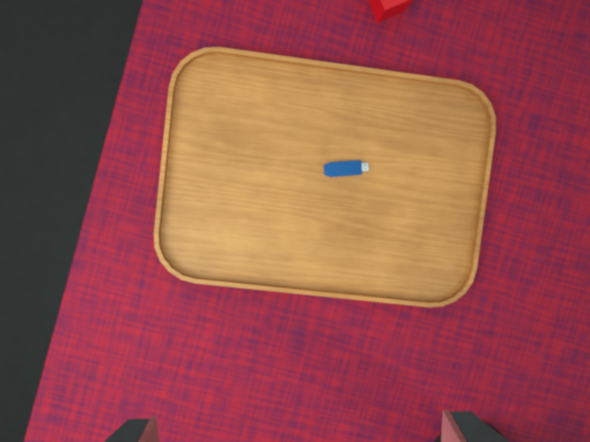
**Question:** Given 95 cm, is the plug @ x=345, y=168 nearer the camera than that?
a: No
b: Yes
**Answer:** b

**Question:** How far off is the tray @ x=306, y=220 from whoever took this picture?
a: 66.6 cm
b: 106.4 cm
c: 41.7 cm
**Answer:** c

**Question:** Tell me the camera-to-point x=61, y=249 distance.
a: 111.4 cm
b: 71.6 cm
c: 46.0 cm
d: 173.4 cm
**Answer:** a

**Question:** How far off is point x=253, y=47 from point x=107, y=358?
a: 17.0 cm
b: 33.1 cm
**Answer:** b

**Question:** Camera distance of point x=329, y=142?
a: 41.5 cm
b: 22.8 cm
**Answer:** a

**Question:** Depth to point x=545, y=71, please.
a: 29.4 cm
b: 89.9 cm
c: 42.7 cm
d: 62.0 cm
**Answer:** c

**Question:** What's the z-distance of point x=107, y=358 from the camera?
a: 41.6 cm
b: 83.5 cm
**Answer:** a

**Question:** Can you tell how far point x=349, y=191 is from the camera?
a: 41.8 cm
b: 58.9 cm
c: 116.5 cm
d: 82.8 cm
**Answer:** a

